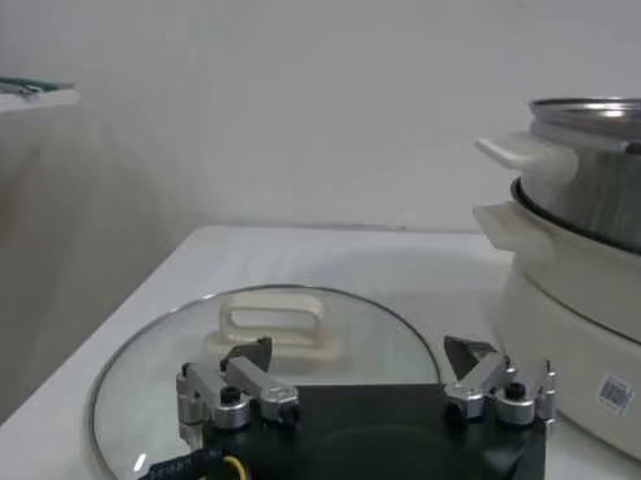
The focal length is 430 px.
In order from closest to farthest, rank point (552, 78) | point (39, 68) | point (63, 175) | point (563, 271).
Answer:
point (563, 271), point (552, 78), point (39, 68), point (63, 175)

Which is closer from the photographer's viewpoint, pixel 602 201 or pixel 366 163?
pixel 602 201

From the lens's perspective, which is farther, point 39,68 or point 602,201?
point 39,68

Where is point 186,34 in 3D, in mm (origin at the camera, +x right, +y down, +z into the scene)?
(-185, -283, 599)

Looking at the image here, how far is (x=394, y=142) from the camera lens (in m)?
0.63

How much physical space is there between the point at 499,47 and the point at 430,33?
0.10 metres

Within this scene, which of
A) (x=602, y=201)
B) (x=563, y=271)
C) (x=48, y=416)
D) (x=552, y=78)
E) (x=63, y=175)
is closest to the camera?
(x=602, y=201)

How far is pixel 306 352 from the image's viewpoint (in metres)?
0.35

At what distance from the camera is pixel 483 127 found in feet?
2.00

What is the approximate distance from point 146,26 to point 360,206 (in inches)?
15.52

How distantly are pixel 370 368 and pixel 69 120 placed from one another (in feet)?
1.92

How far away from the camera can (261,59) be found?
1.975ft

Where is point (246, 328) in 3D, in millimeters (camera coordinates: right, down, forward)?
(-62, 74, 362)

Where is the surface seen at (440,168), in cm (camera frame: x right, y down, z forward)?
(18.1, -10.7, 63.9)

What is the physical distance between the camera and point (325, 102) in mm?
617

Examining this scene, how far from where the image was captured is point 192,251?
0.60m

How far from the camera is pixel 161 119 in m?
0.65

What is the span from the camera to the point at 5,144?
67.7 cm

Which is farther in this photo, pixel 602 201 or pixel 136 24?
pixel 136 24

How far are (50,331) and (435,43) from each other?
2.694 ft

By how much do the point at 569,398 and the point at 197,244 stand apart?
1.614 ft

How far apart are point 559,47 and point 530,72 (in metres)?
0.05

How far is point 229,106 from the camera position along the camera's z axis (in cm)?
63.1
